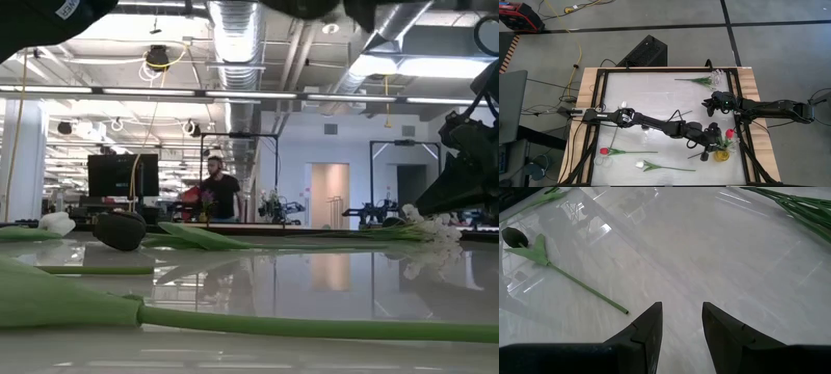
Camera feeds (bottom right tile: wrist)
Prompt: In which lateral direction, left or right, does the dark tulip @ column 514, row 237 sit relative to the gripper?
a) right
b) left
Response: b

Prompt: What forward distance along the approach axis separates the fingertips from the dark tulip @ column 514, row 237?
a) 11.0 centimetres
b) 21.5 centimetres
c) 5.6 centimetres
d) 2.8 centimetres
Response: b

